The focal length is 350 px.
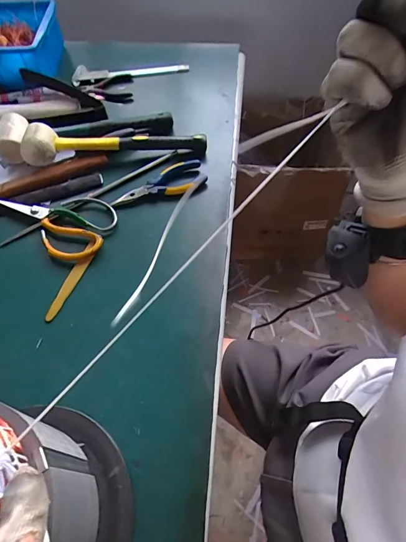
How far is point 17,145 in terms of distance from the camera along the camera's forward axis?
547 millimetres

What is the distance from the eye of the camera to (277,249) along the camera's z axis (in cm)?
132.4

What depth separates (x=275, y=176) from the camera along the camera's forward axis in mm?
1054

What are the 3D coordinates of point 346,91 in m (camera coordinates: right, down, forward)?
(0.087, -0.109, 0.211)

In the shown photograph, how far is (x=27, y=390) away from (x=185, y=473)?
0.648 ft

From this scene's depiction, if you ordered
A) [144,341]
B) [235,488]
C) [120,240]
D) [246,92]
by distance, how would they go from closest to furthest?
[144,341], [120,240], [235,488], [246,92]

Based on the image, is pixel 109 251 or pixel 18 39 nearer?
pixel 109 251

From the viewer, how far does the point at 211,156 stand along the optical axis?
0.576m

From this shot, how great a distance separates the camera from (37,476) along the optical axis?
180mm

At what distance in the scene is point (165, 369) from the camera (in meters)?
0.383

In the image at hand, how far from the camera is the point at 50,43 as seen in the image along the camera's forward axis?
69.4cm

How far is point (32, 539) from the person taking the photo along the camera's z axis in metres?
0.150

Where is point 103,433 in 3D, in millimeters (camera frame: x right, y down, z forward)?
(-99, 162, 347)

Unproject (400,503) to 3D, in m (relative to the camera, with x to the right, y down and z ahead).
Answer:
(0.131, 0.154, 0.232)

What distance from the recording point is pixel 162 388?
1.233 ft

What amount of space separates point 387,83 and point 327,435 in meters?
0.371

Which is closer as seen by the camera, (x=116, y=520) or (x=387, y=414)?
(x=387, y=414)

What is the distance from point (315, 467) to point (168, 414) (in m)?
0.186

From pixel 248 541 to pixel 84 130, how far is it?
1.049 meters

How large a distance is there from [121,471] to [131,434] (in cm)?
3.3

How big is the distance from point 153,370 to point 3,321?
20.2 centimetres

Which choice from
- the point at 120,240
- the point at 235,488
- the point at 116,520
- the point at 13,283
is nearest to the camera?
the point at 116,520

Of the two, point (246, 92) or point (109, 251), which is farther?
point (246, 92)
